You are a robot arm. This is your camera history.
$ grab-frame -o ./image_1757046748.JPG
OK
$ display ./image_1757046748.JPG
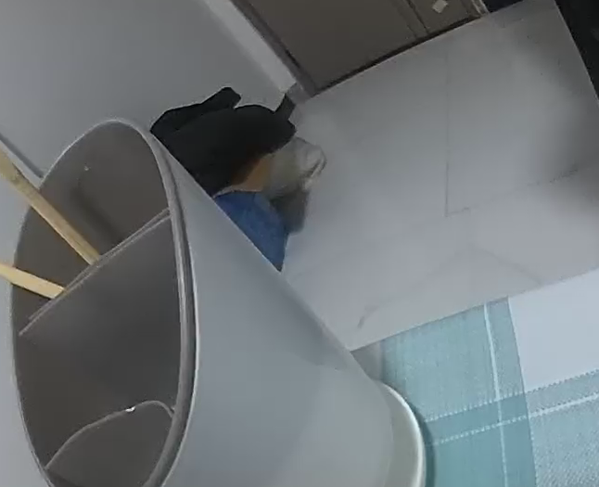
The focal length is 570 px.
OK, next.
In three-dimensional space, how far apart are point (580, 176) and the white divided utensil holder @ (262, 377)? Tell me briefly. 1001 millimeters
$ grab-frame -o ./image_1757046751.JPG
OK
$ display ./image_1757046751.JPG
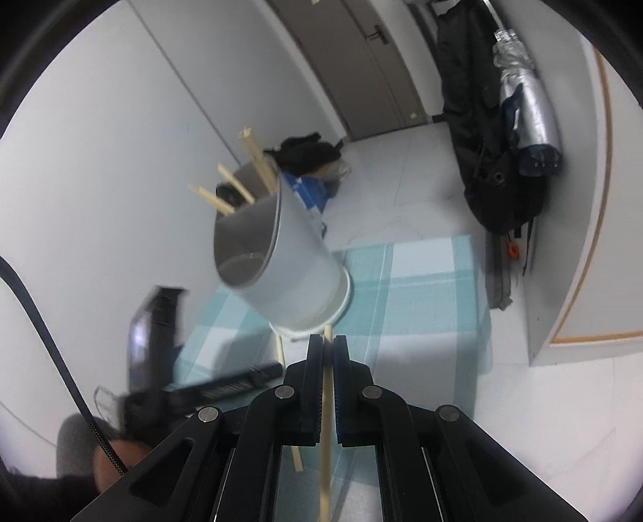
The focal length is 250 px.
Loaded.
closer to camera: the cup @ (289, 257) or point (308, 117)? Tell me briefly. The cup @ (289, 257).
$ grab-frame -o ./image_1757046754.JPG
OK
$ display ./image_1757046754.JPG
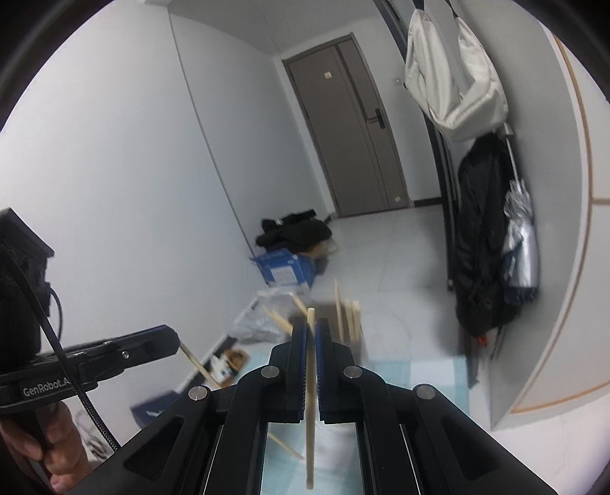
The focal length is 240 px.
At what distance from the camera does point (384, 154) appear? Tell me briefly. Close to 2052 millimeters.
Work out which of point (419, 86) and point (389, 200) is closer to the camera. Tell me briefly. Should be point (419, 86).
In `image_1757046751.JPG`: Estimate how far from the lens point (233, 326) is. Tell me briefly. Around 352 millimeters.
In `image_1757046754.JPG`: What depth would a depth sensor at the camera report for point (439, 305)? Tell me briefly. 972 millimeters or so.
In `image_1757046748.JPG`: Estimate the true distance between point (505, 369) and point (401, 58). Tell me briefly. Estimated: 2133 millimeters.
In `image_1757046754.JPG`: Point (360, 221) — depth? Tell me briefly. It's roughly 2302 millimeters from the lens.
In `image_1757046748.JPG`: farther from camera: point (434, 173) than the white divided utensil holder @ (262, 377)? Yes
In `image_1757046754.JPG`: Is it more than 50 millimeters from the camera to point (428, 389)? Yes
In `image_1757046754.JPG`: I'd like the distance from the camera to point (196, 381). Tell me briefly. Depth: 941 millimeters.
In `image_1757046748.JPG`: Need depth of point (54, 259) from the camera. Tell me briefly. I'd say 214 millimeters.
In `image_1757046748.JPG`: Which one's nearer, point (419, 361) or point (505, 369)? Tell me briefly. It's point (505, 369).
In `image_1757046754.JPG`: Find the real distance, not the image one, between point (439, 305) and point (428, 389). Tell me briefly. Estimated: 1080 millimeters.
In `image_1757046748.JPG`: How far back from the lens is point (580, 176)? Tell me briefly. About 988 millimeters.
